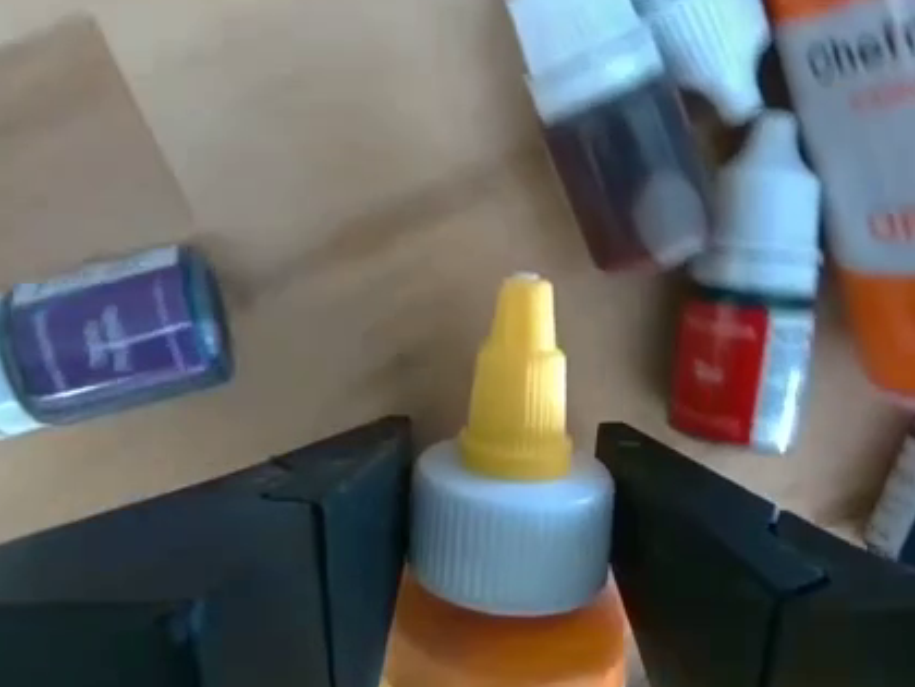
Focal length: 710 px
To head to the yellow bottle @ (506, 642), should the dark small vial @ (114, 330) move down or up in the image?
down
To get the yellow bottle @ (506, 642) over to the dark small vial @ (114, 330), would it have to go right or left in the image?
left
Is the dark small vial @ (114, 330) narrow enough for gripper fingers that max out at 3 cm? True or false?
true
